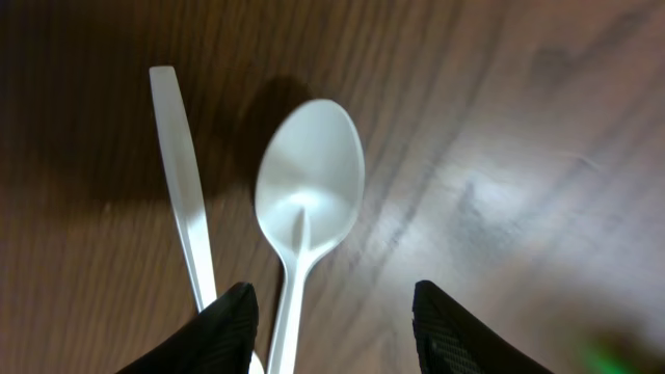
How far to go forward till I'm level with the spoon at 179,157?
A. 0.9 inches
B. 0.5 inches
C. 0.3 inches
D. 1.7 inches
Answer: D
Report the spoon at 179,157's offset above or below the gripper's aim line in the gripper's own frame.
A. 1.2 inches up
B. 1.2 inches down
Answer: A
Where's the spoon at 179,157 relative to the claw, left or right?
A. right
B. left
Answer: B
